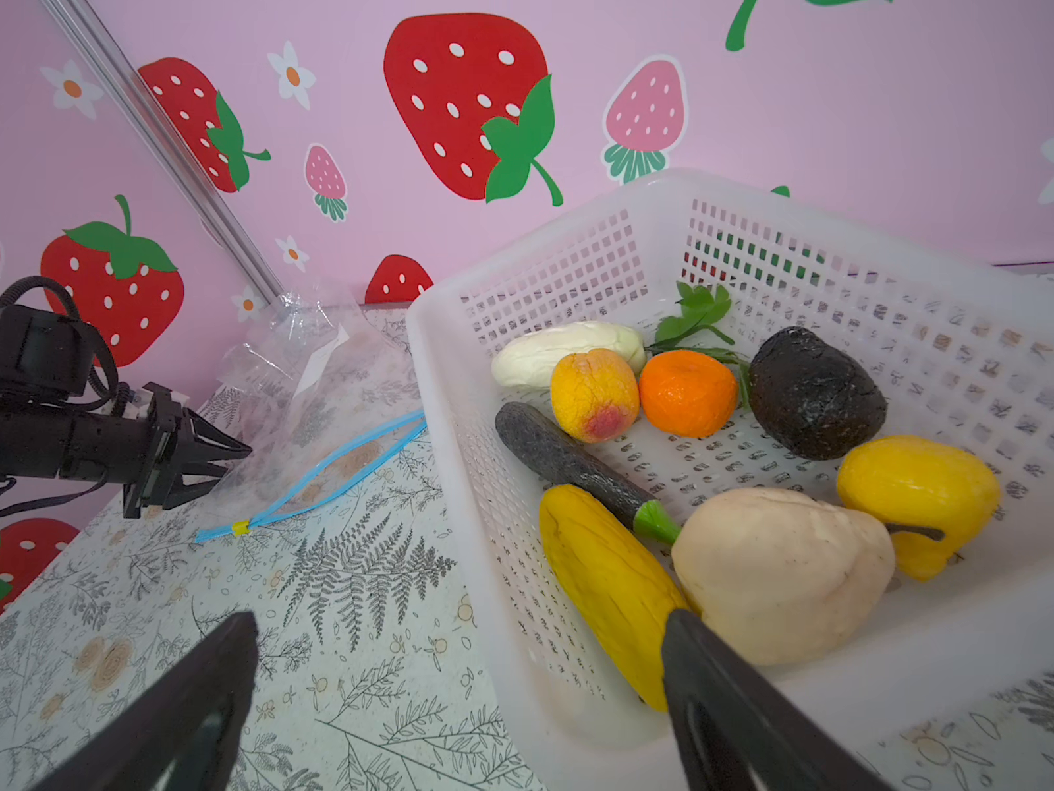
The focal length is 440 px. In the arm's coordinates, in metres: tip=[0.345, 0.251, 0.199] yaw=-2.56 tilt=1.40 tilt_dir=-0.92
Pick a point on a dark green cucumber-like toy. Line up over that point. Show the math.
Dark green cucumber-like toy: pixel (553, 454)
Going straight down, the gripper lands at: (553, 756)
Offset right in the picture ≈ 0.017 m
Offset up in the picture ≈ 0.174 m
Picture right, in the arm's axes = (cos(yaw), sin(yaw)) = (cos(-2.56), sin(-2.56)) = (-0.836, -0.549)
Picture up, in the arm's axes = (-sin(yaw), cos(yaw)) = (0.549, -0.836)
Move = offset right * picture right + offset up * picture up = 0.017 * (-0.836, -0.549) + 0.174 * (0.549, -0.836) = (0.081, -0.155) m
New position = tip + move = (0.345, 0.251) + (0.081, -0.155) = (0.426, 0.096) m
Length of the move = sqrt(0.081^2 + (-0.155)^2) = 0.175 m
Lined up to begin with (within 0.02 m)? 0.175 >= 0.02, so no
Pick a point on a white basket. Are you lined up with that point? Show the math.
White basket: pixel (979, 350)
Going straight down, the gripper lands at: (553, 756)
Offset right in the picture ≈ 0.221 m
Offset up in the picture ≈ 0.124 m
Picture right, in the arm's axes = (cos(yaw), sin(yaw)) = (cos(-2.56), sin(-2.56)) = (-0.836, -0.549)
Picture up, in the arm's axes = (-sin(yaw), cos(yaw)) = (0.549, -0.836)
Move = offset right * picture right + offset up * picture up = 0.221 * (-0.836, -0.549) + 0.124 * (0.549, -0.836) = (-0.117, -0.225) m
New position = tip + move = (0.345, 0.251) + (-0.117, -0.225) = (0.228, 0.026) m
Length of the move = sqrt((-0.117)^2 + (-0.225)^2) = 0.254 m
Lined up (within 0.02 m)? 0.254 >= 0.02, so no
